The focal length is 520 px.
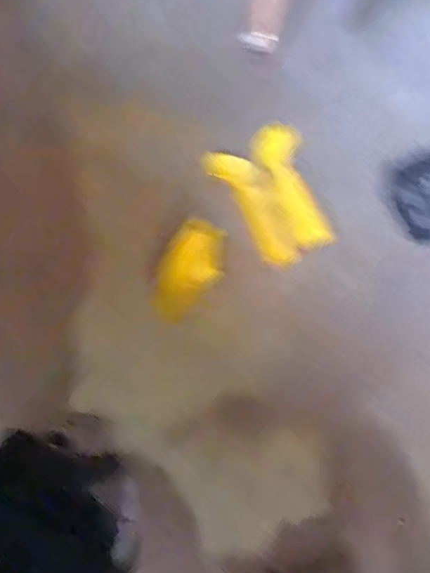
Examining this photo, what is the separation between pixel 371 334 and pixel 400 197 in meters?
0.521

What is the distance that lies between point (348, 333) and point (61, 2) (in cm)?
154.3

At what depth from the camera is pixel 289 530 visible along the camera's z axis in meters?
1.413

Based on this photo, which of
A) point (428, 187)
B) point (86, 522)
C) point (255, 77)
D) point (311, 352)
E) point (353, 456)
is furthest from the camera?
point (255, 77)

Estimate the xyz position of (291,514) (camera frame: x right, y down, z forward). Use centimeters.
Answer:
(21.1, 63.9, 143.0)

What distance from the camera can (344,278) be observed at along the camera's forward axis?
1.678 meters

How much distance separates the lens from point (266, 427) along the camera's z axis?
1.572 meters

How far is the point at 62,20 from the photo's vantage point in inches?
76.65

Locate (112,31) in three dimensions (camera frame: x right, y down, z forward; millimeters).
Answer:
(-382, -932, 1969)

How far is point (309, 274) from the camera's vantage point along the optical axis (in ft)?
5.436

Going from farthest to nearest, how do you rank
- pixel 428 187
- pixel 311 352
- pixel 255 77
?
pixel 255 77
pixel 428 187
pixel 311 352

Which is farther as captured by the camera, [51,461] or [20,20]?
[20,20]

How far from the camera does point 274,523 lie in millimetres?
1432

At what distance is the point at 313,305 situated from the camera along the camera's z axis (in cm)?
164.6

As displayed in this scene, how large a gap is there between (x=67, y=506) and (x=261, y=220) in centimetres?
128.7

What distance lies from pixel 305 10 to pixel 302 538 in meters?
1.743

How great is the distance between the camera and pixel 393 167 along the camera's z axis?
190.6cm

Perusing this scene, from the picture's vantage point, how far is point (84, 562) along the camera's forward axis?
528 mm

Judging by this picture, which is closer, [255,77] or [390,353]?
[390,353]

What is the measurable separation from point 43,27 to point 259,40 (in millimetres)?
789

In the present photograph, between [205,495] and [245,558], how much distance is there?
0.661 feet

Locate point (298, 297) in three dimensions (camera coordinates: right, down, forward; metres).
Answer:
(0.257, 0.039, 1.648)

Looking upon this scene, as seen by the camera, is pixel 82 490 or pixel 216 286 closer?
pixel 82 490
